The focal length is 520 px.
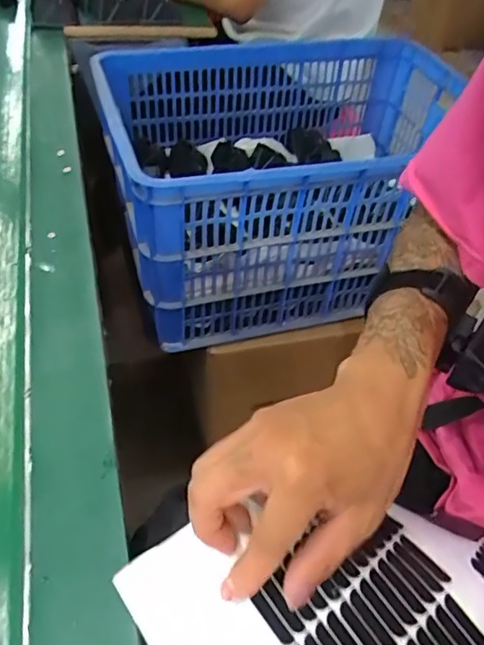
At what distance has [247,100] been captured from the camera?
92.5cm

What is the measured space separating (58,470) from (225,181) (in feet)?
1.294

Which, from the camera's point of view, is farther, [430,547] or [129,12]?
[129,12]

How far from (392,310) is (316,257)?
419 millimetres

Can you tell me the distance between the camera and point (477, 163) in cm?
34.6

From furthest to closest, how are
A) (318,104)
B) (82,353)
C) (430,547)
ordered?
(318,104), (82,353), (430,547)

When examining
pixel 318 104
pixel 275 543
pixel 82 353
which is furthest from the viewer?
pixel 318 104

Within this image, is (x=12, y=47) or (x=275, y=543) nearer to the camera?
(x=275, y=543)

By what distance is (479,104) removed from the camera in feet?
1.103

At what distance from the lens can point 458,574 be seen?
31.8cm

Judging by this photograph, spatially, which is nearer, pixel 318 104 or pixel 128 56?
pixel 128 56

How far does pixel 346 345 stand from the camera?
845mm

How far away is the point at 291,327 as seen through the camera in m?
0.838

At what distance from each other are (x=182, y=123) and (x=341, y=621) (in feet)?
2.723

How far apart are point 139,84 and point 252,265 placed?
37.5cm

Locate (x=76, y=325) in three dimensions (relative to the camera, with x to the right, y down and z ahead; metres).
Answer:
(-0.127, 0.002, 0.400)

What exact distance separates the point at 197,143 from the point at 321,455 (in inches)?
31.85

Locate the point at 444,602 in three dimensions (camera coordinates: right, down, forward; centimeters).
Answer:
(11.9, 16.5, 30.6)

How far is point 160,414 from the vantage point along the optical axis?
40.77 inches

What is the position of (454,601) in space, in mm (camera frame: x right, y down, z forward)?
(126, 165, 308)

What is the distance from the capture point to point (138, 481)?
37.93 inches

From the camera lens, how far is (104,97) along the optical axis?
826 millimetres

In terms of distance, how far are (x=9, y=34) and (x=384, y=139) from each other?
2.346 ft
